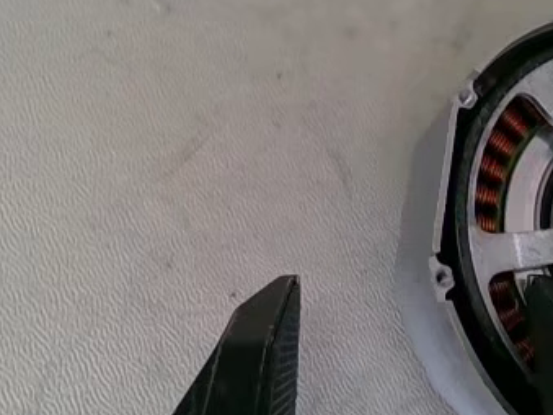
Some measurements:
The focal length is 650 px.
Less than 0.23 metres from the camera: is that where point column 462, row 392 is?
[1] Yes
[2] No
1
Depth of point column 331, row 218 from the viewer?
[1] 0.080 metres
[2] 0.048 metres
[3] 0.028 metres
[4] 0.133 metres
4
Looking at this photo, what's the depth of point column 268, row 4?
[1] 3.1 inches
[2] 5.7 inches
2
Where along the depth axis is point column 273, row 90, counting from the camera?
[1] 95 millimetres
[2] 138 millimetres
2
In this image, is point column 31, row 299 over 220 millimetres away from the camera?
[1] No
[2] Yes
1
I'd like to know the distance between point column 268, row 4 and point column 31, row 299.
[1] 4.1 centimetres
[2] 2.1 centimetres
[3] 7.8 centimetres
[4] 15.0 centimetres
3
